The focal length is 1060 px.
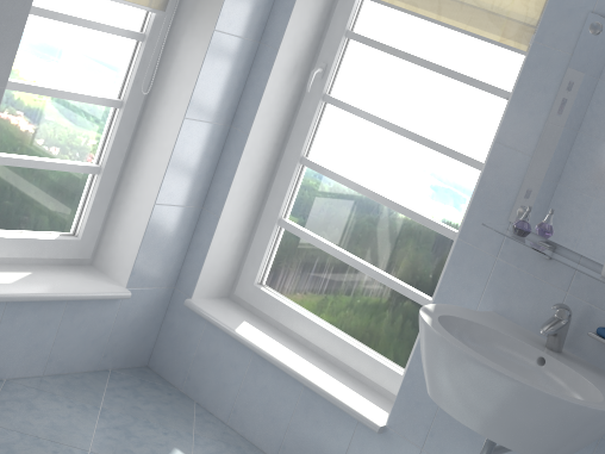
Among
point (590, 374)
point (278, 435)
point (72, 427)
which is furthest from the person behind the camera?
point (278, 435)

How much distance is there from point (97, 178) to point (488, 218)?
1.45 meters

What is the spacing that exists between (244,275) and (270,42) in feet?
3.03

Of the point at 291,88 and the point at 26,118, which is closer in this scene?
the point at 26,118

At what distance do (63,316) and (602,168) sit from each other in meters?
1.90

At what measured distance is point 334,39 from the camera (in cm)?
394

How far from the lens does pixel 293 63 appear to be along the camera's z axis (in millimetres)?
3940

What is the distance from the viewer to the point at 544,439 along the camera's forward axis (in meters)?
2.73

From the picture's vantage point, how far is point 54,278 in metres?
3.76

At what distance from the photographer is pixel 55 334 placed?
3750mm

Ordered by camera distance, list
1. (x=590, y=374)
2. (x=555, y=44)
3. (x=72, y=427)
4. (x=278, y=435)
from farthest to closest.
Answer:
(x=278, y=435) → (x=72, y=427) → (x=555, y=44) → (x=590, y=374)

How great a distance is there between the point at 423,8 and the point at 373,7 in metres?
0.24

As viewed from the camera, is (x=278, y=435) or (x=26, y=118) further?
(x=278, y=435)

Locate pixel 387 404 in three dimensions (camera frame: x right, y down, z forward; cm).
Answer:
(30, 61, 370)

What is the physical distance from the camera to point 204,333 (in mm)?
4015

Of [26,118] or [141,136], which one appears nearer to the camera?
[26,118]

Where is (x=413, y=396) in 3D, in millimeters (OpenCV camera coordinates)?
(361, 544, 3447)

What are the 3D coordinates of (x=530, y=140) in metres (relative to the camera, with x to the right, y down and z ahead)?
(0.70, -0.27, 3.22)

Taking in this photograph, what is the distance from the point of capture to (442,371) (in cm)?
284

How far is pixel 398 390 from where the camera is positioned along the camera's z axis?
3.71 meters

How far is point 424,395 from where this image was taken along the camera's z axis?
135 inches

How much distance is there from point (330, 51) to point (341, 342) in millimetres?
1080

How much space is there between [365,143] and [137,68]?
2.83 feet
